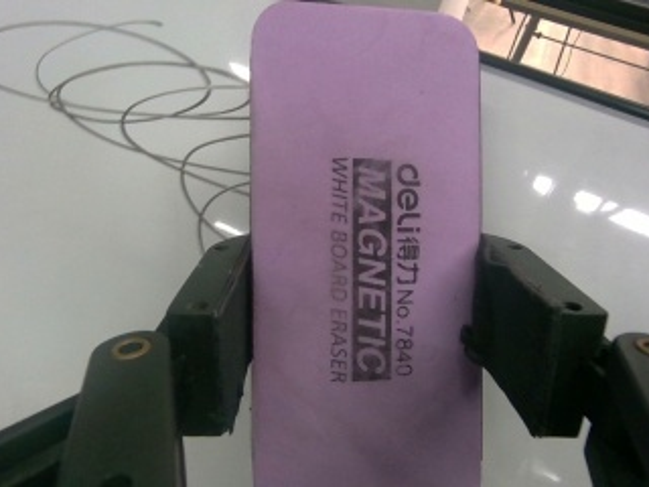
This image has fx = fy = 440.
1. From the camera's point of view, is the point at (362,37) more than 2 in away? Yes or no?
Yes.
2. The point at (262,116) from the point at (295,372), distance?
The distance is about 2.1 in.
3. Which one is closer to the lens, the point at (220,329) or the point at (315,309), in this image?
The point at (220,329) is in front.
